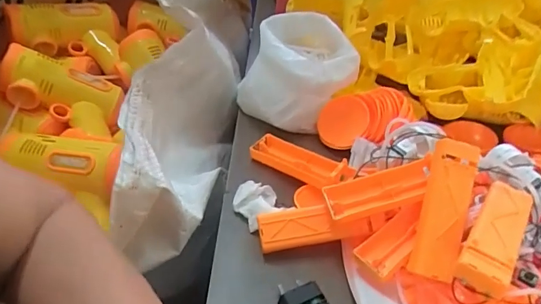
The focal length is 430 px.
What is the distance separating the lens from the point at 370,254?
365 mm

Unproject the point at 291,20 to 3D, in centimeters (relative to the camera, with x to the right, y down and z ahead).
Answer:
(2.5, -16.0, 52.6)

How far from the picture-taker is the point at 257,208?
399mm

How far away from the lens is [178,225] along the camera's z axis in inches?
14.07

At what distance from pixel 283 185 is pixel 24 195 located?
0.24 meters

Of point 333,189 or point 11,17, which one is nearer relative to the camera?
point 333,189

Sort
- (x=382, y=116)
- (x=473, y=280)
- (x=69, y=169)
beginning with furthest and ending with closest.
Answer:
1. (x=382, y=116)
2. (x=69, y=169)
3. (x=473, y=280)

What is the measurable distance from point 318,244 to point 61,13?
45.4 cm

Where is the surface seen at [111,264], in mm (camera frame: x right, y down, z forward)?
(-96, 68, 260)

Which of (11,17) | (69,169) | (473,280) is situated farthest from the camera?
(11,17)

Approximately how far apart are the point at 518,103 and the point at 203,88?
1.083 ft

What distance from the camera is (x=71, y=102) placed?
50.3 cm

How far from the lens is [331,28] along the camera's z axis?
516 millimetres

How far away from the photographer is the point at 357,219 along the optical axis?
0.37 meters

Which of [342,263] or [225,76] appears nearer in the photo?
[342,263]

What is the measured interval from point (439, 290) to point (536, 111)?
260 millimetres

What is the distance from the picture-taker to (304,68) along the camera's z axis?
1.500ft

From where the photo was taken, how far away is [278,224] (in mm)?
372

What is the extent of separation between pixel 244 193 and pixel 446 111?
0.24 metres

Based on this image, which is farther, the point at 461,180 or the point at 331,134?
the point at 331,134

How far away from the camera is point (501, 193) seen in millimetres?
351

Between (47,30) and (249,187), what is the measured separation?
0.36m

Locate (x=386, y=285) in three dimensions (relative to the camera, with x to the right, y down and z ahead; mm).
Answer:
(96, 111, 358)
